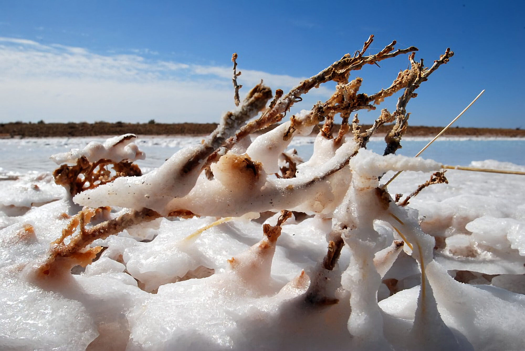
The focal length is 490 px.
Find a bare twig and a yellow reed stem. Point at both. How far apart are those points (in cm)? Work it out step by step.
Bare twig: pixel (407, 95), depth: about 27.1 cm
Yellow reed stem: pixel (206, 227), depth: about 31.4 cm
Difference in the image plane: about 13.9 cm
Depth difference = 31.4 - 27.1 = 4.3 cm
Straight-line distance = sqrt(difference in the image plane^2 + depth difference^2) = sqrt(13.9^2 + 4.3^2) = 14.5 cm
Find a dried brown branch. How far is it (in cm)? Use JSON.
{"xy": [312, 82], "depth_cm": 23.8}
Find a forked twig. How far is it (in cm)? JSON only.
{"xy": [234, 79], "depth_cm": 31.9}
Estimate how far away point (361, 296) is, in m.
0.226
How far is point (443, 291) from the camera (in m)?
0.252
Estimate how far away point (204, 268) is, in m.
0.323
